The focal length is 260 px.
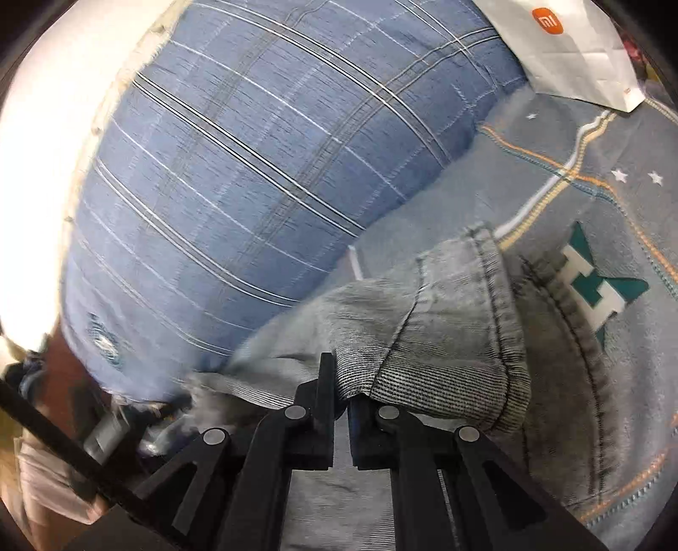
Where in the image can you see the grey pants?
(445, 339)

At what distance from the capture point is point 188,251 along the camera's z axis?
1.135 feet

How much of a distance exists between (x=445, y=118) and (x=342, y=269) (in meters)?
0.255

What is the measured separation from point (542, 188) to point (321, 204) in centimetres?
25.8

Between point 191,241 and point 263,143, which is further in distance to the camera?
point 191,241

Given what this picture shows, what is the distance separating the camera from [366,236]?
338 mm

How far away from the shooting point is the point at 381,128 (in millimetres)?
269

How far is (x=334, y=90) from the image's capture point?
0.242 m

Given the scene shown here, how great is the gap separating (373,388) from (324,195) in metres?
0.277

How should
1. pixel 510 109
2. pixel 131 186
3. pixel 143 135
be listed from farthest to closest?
pixel 131 186
pixel 143 135
pixel 510 109

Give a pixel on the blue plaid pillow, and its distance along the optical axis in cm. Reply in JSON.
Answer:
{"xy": [263, 170], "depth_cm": 29.4}

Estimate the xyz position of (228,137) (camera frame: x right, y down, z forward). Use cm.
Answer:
(-13.7, -19.7, 26.9)

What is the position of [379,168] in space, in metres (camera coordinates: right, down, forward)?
(0.056, -0.156, 0.302)

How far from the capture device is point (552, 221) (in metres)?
0.137

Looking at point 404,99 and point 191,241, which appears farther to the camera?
point 191,241

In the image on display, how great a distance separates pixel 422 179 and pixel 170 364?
1.903ft

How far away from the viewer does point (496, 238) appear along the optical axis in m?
0.173

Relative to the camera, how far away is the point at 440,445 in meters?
0.062

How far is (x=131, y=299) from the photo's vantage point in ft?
1.265
